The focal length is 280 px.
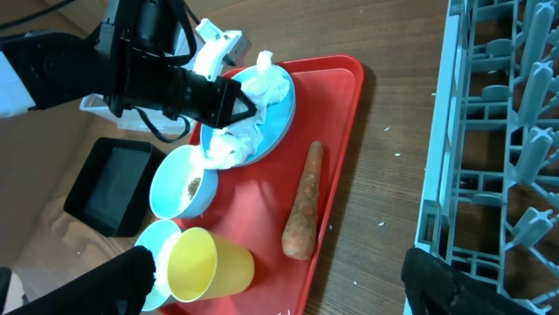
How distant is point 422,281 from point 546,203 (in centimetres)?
23.1

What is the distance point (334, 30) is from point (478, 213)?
331 mm

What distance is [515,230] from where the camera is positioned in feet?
0.678

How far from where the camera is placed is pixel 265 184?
0.395 metres

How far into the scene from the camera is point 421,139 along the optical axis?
12.12 inches

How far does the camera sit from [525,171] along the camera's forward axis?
215mm

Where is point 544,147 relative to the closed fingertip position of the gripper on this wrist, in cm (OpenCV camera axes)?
(17.3, -4.1, 8.6)

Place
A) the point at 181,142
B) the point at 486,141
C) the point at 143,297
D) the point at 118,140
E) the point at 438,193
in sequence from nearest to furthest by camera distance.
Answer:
the point at 143,297 < the point at 438,193 < the point at 486,141 < the point at 181,142 < the point at 118,140

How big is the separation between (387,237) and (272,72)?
281 millimetres

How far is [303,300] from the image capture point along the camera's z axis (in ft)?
0.964

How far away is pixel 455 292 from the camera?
0.068 m

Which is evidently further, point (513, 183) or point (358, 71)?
point (358, 71)

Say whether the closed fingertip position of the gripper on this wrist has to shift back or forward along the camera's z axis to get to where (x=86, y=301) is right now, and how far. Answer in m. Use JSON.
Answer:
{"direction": "back", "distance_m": 0.032}

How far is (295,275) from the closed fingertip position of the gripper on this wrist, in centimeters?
24.8

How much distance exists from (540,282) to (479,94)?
0.175m

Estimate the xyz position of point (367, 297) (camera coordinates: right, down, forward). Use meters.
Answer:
(0.089, 0.137, 0.276)

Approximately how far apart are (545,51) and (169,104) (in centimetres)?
38.1

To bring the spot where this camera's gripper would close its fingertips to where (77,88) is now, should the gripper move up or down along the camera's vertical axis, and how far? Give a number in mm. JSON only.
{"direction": "up", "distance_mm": 96}

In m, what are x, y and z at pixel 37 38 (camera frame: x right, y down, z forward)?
(-0.193, -0.096, 0.226)

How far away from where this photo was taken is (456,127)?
0.232 meters

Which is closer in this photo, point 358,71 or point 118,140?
point 358,71

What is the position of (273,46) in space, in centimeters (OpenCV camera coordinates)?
(-0.5, -20.0, 51.3)

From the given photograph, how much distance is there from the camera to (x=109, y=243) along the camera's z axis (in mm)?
549

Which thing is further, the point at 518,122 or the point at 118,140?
the point at 118,140

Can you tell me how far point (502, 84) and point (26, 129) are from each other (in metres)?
0.999

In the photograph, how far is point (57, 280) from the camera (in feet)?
1.978

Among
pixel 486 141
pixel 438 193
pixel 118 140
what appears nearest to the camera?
pixel 438 193
